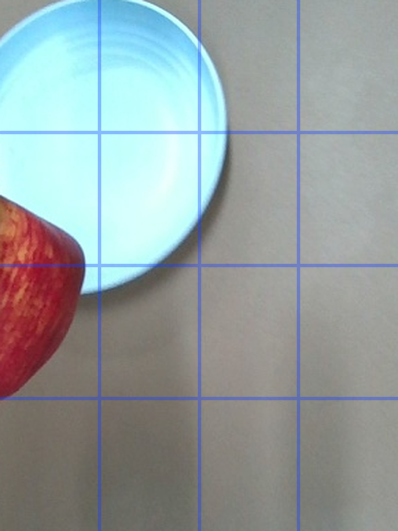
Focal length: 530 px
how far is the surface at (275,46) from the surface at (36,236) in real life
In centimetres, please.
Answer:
27.6 cm.
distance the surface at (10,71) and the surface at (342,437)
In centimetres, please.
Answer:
33.5 cm.
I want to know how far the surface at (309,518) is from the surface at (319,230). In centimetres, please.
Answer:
17.4 cm.
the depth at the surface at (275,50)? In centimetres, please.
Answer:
35.8 cm.
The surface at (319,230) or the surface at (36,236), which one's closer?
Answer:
The surface at (36,236).
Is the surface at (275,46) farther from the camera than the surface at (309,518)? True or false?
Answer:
True.
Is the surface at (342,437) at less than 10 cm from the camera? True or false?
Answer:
False.
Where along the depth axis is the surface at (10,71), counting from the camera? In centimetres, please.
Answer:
38.6 cm.
